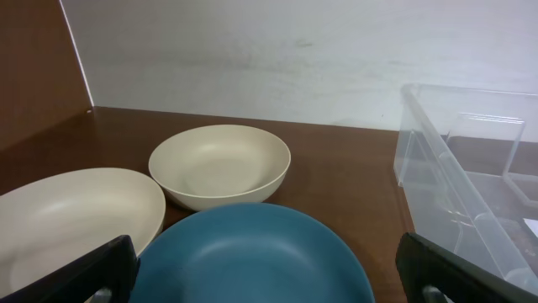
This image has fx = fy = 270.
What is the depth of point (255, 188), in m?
0.406
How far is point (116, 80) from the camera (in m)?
0.649
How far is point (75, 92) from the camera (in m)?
0.638
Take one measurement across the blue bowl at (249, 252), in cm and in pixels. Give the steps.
Actual size: about 18.8 cm
Edge pixels: (143, 253), (351, 253)
Apparent size = 351 - 143 = 208 px
